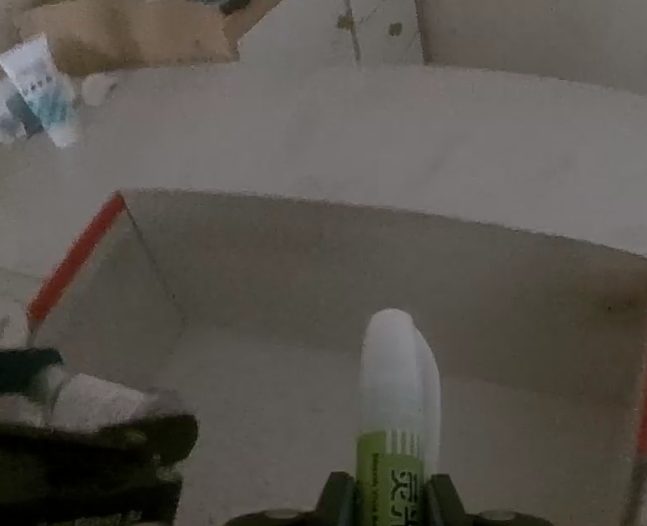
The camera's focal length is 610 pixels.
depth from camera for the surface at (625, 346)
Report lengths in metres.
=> roughly 0.254 m
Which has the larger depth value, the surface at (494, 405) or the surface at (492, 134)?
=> the surface at (492, 134)
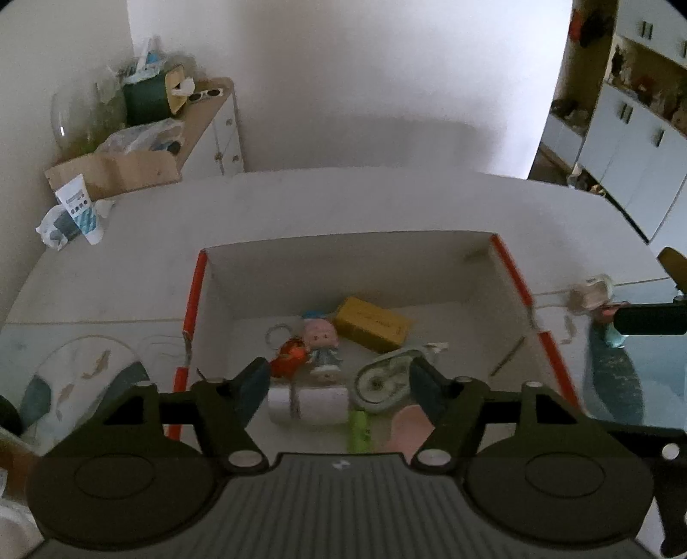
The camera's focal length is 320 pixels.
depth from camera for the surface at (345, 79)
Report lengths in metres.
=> roughly 0.944 m
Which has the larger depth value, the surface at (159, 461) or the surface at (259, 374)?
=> the surface at (259, 374)
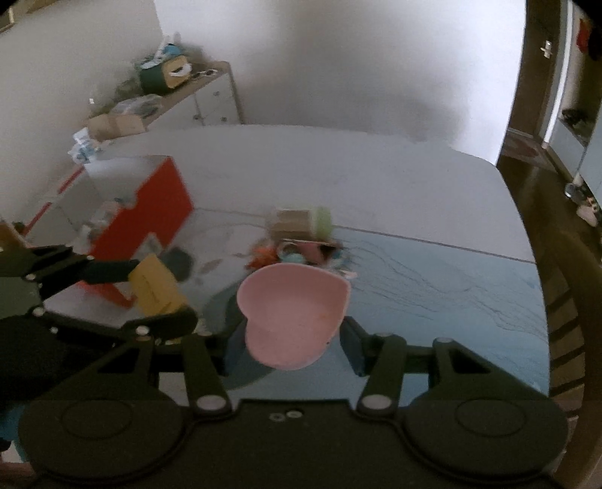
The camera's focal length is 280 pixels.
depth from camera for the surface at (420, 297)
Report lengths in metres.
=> roughly 0.300 m
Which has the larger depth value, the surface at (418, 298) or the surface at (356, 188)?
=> the surface at (356, 188)
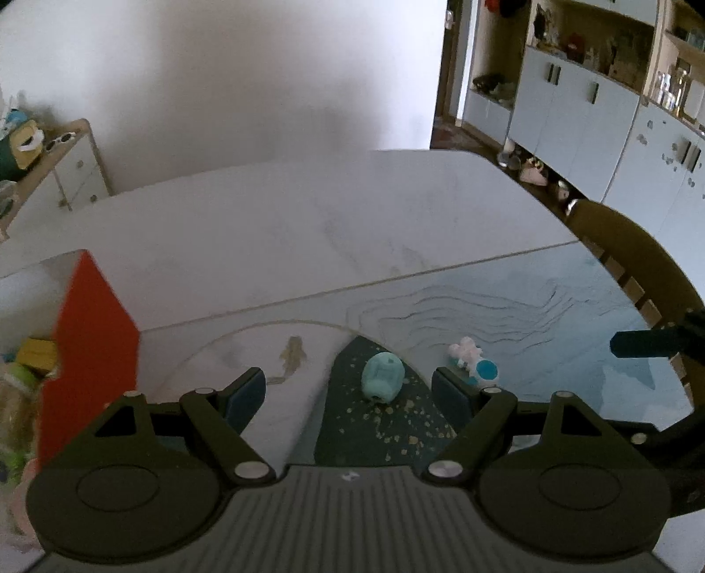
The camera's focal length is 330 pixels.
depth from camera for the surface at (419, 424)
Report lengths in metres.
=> roughly 0.226 m
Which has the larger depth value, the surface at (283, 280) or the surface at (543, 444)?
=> the surface at (283, 280)
